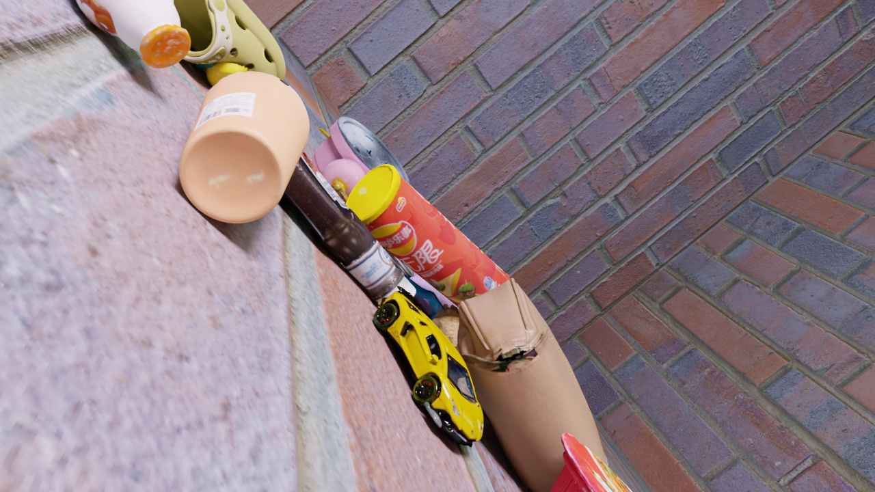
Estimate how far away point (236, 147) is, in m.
0.367
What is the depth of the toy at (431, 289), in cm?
80.7
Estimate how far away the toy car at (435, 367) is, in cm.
51.5
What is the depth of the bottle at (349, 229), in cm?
57.3
